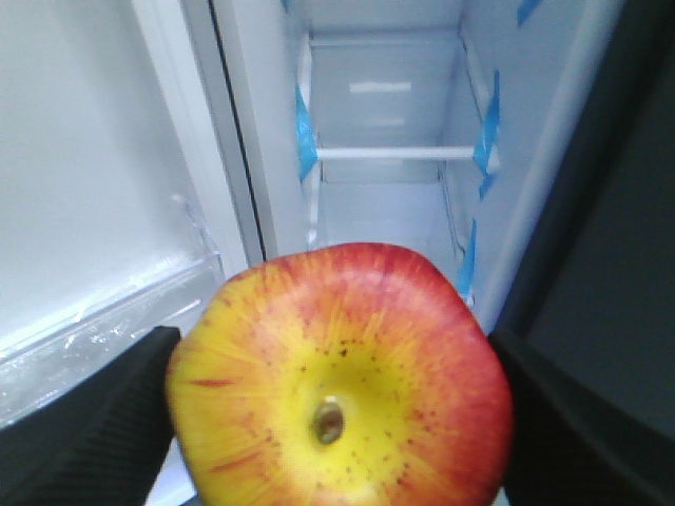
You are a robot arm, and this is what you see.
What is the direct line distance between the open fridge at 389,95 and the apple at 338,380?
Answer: 103.8 cm
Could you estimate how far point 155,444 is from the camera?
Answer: 10.3 cm
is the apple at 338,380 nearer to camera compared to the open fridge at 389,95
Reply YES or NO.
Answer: YES
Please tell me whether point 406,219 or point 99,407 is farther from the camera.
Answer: Point 406,219
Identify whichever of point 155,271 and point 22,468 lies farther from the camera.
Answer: Point 155,271
